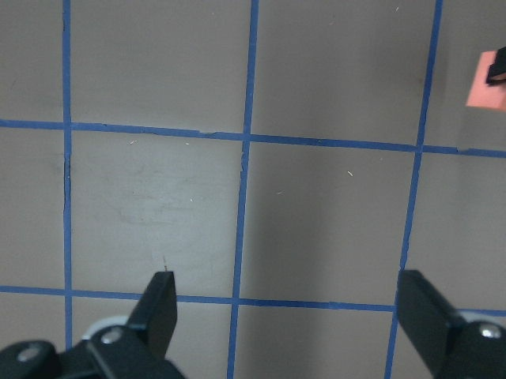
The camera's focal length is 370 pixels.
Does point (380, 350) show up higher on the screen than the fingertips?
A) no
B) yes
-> A
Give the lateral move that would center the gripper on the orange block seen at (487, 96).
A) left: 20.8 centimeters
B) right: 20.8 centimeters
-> B
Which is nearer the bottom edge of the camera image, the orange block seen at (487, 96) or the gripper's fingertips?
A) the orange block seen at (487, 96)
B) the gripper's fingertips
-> B
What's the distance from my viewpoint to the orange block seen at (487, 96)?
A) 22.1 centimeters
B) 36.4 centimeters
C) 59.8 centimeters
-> B
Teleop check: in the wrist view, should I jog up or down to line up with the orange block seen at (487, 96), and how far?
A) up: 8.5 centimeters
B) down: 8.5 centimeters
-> A
